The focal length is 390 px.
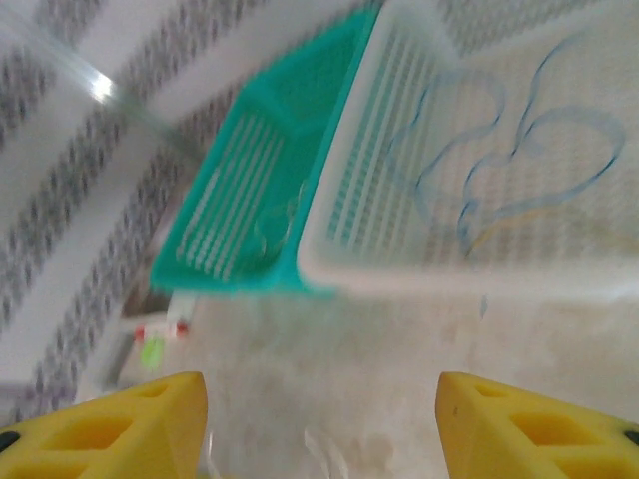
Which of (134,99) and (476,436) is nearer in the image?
(476,436)

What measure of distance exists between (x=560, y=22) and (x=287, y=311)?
1.300ft

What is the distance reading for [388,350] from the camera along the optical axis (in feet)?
1.09

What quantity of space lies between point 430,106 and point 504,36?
103mm

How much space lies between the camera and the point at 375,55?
1.256 ft

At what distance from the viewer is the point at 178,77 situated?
670 millimetres

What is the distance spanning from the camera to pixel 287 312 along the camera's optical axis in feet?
1.45

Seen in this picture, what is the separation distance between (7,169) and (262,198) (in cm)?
41.7

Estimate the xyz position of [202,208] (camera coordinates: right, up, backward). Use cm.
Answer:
(-15.8, 4.8, -52.8)

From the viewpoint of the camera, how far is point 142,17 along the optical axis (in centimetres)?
57.8

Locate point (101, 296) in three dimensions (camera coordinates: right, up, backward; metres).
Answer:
(-0.392, -0.096, -0.700)

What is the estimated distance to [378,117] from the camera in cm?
36.9

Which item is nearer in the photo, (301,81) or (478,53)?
(478,53)

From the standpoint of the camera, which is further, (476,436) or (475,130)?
(475,130)

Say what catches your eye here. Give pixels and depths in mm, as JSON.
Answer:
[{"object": "white basket", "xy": [449, 273], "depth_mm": 206}]

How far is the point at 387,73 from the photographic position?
0.39m

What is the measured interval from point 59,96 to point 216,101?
270 millimetres

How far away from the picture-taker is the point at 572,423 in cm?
6.8
